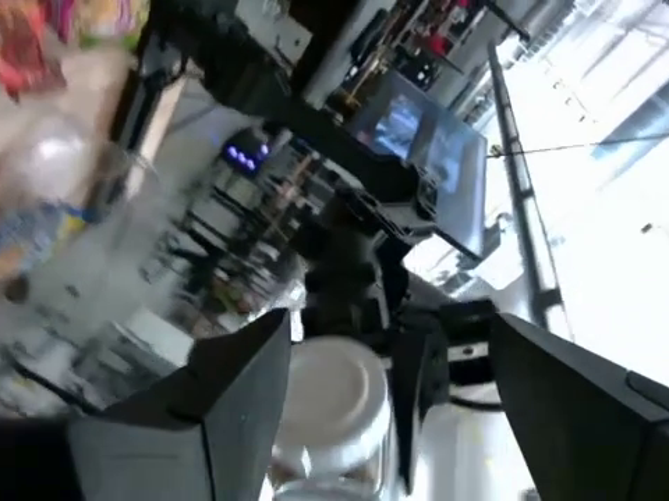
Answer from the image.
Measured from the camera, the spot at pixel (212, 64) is 0.56 m away.
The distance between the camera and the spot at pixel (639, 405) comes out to 0.06 m.
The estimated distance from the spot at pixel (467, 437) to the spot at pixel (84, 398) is 2.88 m.
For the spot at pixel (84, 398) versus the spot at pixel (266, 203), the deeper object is the spot at pixel (266, 203).
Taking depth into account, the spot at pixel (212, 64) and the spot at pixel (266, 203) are 5.21 m apart.
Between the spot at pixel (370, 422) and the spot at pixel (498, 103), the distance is 4.57 m.
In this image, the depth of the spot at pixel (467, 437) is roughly 3.17 m.
